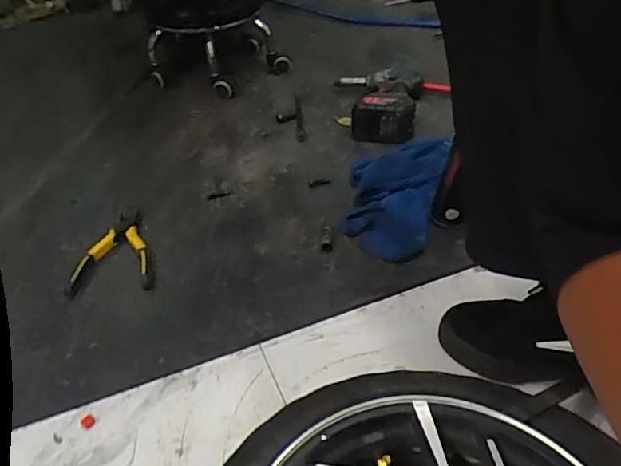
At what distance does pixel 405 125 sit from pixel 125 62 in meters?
0.717

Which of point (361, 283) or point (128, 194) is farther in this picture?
point (128, 194)

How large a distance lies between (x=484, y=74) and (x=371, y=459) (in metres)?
0.430

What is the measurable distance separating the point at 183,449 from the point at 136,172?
0.551 metres

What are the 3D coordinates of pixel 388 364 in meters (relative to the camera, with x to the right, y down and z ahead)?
(0.096, 0.161, 0.634)

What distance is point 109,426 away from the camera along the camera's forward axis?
1.894 feet

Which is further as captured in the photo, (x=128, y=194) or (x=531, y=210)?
(x=128, y=194)

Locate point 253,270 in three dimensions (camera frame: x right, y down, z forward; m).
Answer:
(-0.083, 0.054, 0.751)

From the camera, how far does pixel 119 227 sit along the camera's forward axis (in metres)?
0.821

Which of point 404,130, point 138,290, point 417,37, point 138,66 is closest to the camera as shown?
point 138,290

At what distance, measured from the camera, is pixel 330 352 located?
0.648 metres

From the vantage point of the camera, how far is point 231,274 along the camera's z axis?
0.751 m

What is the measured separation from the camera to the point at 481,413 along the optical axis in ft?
1.596

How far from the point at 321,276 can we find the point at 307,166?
27.7 cm

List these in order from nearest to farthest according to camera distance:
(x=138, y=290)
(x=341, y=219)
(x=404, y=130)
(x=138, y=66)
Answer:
(x=138, y=290) → (x=341, y=219) → (x=404, y=130) → (x=138, y=66)

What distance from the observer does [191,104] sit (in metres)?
1.122

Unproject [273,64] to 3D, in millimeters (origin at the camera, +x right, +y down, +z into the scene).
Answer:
(-88, -402, 1230)

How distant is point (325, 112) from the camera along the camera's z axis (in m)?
1.108

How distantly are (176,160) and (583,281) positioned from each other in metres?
0.835

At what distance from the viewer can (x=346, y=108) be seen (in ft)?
3.686

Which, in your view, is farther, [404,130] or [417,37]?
[417,37]

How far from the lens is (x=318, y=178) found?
3.007 feet

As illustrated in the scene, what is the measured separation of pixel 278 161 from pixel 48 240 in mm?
412
